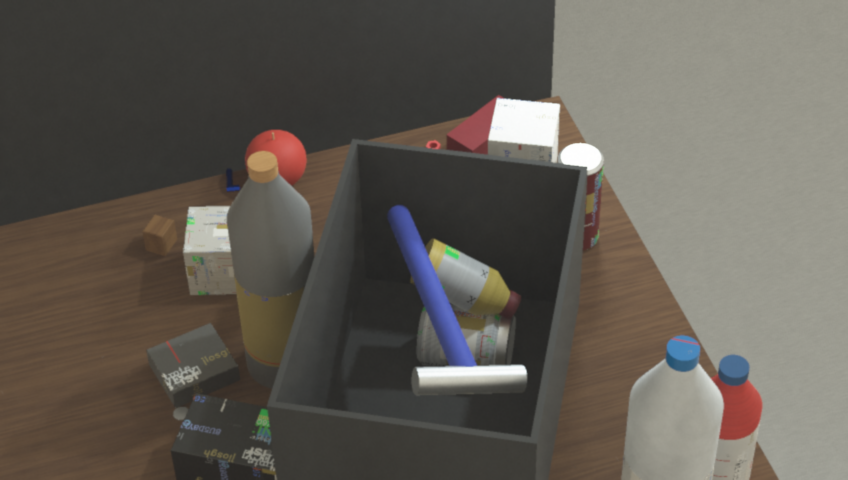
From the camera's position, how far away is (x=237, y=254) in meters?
1.864

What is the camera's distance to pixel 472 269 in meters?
1.938

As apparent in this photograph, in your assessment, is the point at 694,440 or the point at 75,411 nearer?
the point at 694,440

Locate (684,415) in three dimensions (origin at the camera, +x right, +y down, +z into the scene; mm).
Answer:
(240, 161, 1644)

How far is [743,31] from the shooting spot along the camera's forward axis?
362.1 centimetres

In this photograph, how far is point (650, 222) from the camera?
3250mm

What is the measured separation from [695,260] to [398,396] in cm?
130.7

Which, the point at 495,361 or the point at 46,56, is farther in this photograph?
the point at 46,56

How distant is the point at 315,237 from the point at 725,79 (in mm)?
1568

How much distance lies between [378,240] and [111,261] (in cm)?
33.4

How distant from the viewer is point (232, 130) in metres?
2.271

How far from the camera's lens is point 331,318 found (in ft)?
6.344

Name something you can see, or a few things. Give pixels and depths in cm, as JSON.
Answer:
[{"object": "box", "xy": [193, 365], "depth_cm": 199.4}]

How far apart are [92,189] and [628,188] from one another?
131.7 cm

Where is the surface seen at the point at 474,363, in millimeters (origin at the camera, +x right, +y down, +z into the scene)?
(50, 121, 1755)

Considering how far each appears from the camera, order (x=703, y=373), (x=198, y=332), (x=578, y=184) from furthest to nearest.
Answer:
(x=198, y=332)
(x=578, y=184)
(x=703, y=373)

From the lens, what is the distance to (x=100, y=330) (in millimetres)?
2068

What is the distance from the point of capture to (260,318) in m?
1.918
